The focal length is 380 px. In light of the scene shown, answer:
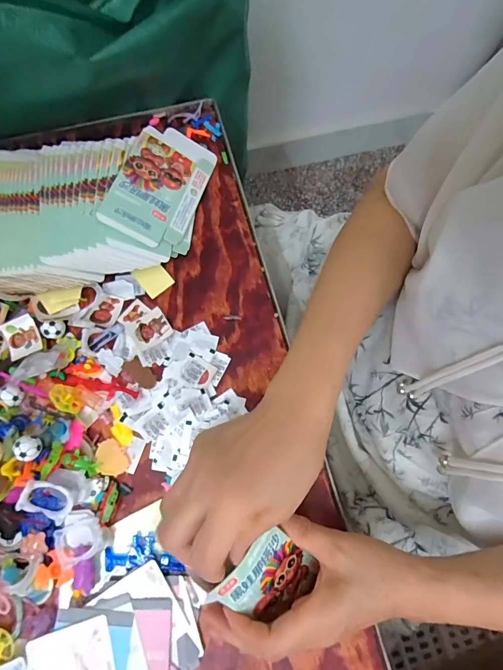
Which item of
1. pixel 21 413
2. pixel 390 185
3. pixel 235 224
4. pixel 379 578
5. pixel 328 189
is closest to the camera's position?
pixel 379 578

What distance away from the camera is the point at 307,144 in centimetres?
111.7

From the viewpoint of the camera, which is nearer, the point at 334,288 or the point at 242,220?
the point at 334,288

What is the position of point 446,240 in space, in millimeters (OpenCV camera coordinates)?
(127, -62, 244)

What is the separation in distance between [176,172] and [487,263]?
32.2cm

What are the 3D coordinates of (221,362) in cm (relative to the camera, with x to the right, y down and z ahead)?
(-3.0, 2.8, 37.8)

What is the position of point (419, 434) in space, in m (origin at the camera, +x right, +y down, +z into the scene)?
(0.148, 0.088, 0.332)

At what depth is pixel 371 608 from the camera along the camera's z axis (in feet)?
0.89

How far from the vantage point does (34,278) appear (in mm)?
350

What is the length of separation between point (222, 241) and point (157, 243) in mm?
71

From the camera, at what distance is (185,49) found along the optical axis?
39.5 cm

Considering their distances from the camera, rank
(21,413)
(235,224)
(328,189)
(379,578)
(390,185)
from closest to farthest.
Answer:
1. (379,578)
2. (390,185)
3. (21,413)
4. (235,224)
5. (328,189)

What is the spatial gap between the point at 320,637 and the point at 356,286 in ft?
0.85

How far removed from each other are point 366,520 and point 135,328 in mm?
328

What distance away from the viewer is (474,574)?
0.29 meters

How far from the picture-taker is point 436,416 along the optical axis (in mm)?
315

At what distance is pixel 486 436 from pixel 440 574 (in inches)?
5.06

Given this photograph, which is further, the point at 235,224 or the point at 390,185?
the point at 235,224

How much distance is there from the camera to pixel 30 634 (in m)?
0.31

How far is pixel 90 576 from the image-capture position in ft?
1.05

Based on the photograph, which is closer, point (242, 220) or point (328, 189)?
point (242, 220)

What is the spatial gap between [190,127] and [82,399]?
1.093ft

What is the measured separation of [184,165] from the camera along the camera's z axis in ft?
1.37
